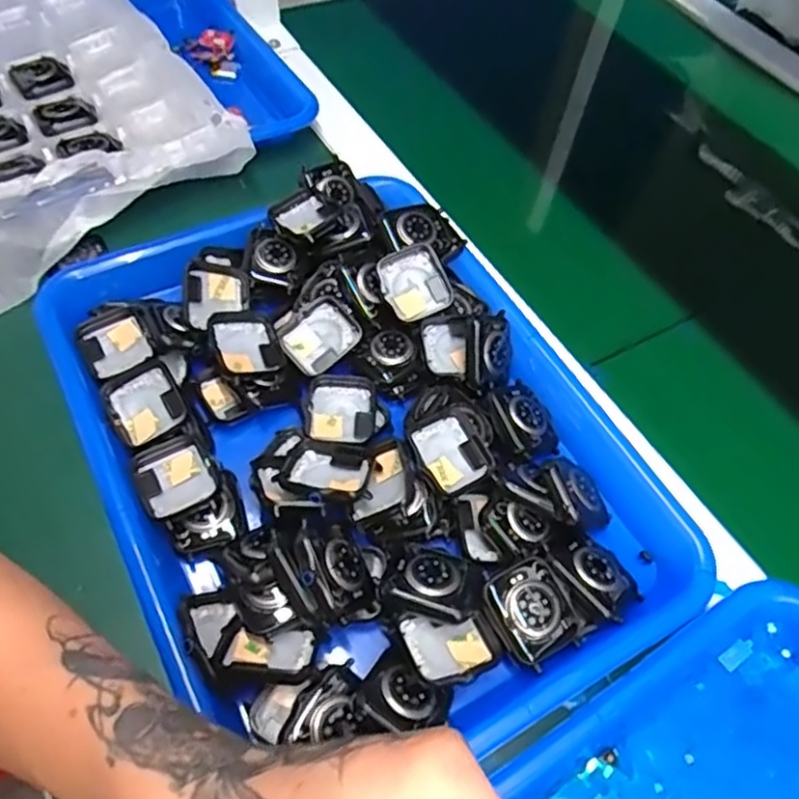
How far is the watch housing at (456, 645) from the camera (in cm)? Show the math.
Edges: (406, 649), (501, 650)
Real size ≈ 4.2 cm
Size in pixels = √((501 - 406)² + (650 - 649)²) = 95 px
Focal length ≈ 670 px
Depth = focal length × real size / size in pixels = 670 × 4.2 / 95 = 29.6 cm
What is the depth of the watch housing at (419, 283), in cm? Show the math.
Edges: (400, 250), (428, 316)
Real size ≈ 4.2 cm
Size in pixels = √((428 - 400)² + (316 - 250)²) = 72 px
Depth = focal length × real size / size in pixels = 670 × 4.2 / 72 = 39.1 cm
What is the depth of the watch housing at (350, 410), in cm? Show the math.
Edges: (303, 413), (386, 413)
Real size ≈ 4.5 cm
Size in pixels = 386 - 303 = 83 px
Depth = focal length × real size / size in pixels = 670 × 4.5 / 83 = 36.3 cm
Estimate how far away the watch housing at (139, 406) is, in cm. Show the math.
Edges: (102, 400), (183, 360)
Real size ≈ 4.8 cm
Size in pixels = √((183 - 102)² + (400 - 360)²) = 90 px
Depth = focal length × real size / size in pixels = 670 × 4.8 / 90 = 35.7 cm
